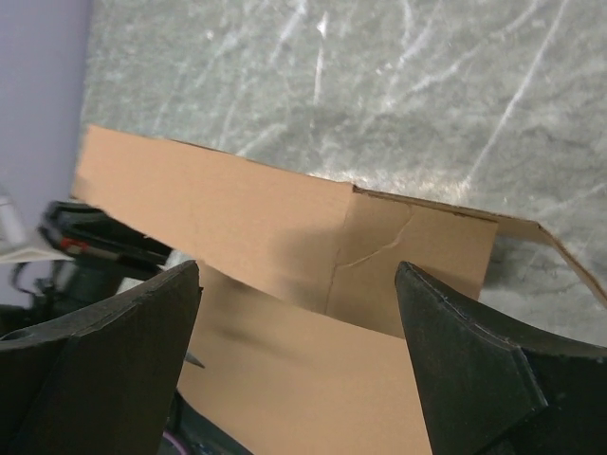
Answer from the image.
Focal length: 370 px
Q: Distance of the point at (130, 389) from the lens?
1. 94 mm
2. 160 mm
3. 55 mm
A: 1
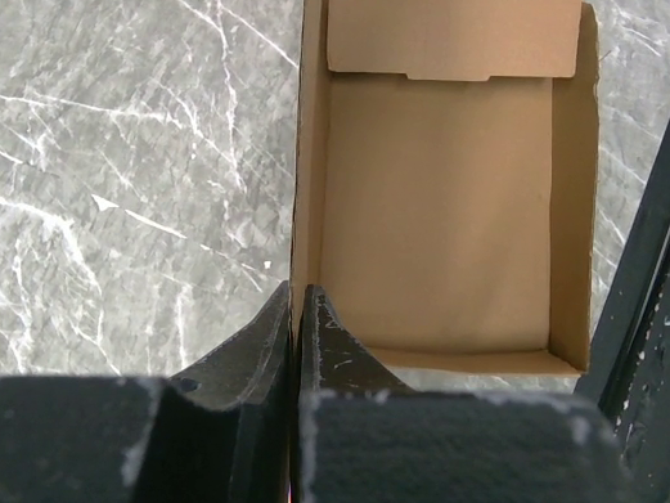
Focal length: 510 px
Q: Distance of the point at (419, 483) from the lens?
1. 67 mm
2. 31 mm
3. 147 mm
A: 2
